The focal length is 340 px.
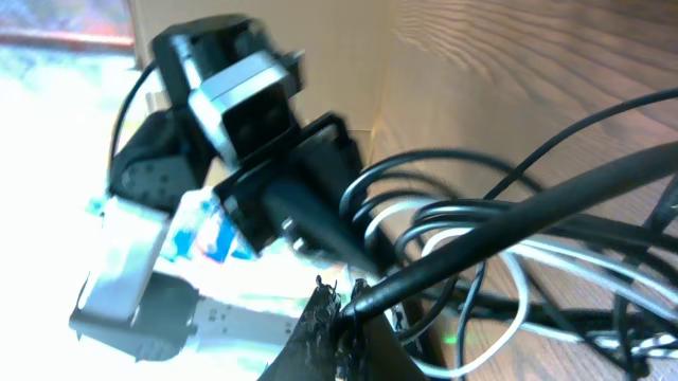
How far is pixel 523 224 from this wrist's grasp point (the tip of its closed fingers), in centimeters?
5.3

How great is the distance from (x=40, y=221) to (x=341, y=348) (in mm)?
1324

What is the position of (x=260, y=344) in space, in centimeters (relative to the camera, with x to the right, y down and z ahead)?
(-10.0, 20.5, 45.1)

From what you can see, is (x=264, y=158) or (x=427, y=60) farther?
(x=427, y=60)

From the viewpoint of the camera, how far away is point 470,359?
41.2cm

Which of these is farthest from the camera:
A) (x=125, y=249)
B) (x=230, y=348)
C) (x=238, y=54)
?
(x=230, y=348)

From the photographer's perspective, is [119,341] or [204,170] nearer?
[204,170]

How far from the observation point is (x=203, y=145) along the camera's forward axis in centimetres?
28.0

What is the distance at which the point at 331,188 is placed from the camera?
0.642ft

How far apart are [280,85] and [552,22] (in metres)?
0.265

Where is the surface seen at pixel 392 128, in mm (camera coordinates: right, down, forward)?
(128, -136, 775)

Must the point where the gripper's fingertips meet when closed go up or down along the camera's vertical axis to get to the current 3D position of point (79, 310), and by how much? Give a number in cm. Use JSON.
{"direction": "down", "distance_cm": 9.4}

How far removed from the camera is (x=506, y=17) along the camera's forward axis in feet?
1.171

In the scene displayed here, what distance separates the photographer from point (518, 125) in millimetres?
334

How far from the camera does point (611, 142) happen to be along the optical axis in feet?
0.766

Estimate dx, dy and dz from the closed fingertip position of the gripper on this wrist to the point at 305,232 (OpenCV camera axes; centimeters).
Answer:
(-1.7, -1.1, 9.8)

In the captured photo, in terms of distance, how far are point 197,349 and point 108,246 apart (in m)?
0.181

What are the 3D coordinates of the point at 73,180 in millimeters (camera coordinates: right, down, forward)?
(-755, -24, 980)

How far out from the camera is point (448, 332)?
0.472 meters

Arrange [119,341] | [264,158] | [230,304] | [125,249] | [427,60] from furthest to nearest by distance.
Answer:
[427,60] > [230,304] > [119,341] > [125,249] > [264,158]

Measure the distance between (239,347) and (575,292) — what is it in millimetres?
376

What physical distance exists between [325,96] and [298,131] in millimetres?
719

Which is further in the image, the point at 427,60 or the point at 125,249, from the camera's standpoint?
the point at 427,60

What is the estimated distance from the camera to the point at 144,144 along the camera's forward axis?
10.44 inches

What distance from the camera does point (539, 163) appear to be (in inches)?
11.95

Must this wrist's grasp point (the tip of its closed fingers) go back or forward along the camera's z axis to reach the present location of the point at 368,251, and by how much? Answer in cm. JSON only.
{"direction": "forward", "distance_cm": 8.2}

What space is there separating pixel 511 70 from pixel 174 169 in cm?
33.3
